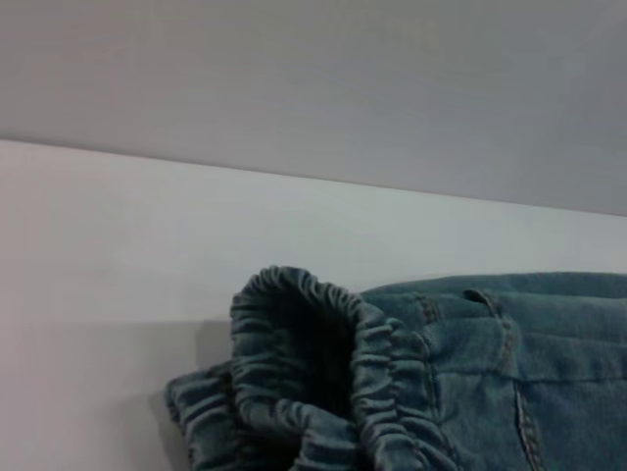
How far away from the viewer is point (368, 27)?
1.035ft

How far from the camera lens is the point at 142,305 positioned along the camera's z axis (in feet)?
0.883

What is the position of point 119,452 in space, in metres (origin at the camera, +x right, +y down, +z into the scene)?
(-0.067, 0.077, 0.217)

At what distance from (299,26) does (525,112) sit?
17.3 centimetres

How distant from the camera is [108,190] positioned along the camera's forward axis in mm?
314

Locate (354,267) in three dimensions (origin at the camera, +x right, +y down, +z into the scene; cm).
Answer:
(2.8, 1.7, 35.2)

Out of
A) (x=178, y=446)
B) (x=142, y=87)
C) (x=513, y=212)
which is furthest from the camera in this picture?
(x=513, y=212)

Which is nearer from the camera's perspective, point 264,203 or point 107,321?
point 107,321

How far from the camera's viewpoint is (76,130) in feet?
1.060

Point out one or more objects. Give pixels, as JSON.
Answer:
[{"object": "elastic band", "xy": [323, 354]}]

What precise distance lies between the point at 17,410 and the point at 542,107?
34.7 centimetres

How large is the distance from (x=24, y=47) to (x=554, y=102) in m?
0.315

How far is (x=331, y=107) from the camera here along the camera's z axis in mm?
352

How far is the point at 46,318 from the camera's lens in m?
0.244

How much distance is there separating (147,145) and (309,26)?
0.370ft

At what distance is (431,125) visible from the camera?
38.3 cm

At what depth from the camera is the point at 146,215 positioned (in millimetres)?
312
